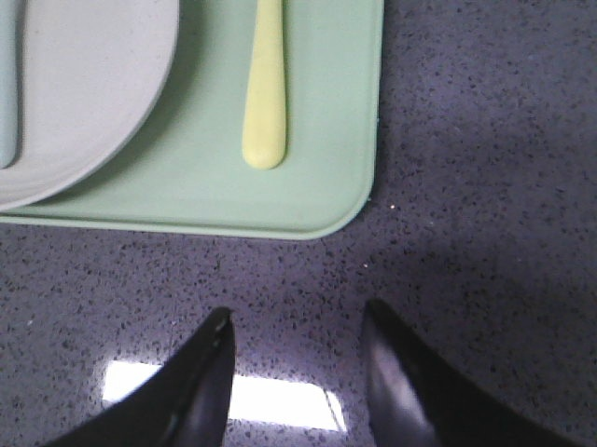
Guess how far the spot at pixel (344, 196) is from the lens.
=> I'd estimate 223mm.
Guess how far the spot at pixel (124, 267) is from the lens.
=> I'd estimate 238mm.
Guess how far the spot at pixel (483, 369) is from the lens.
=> I'd estimate 208mm.
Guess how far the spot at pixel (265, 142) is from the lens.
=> I'd estimate 231mm.
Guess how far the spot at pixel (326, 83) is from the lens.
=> I'd estimate 240mm.
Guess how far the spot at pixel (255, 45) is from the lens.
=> I'd estimate 241mm.
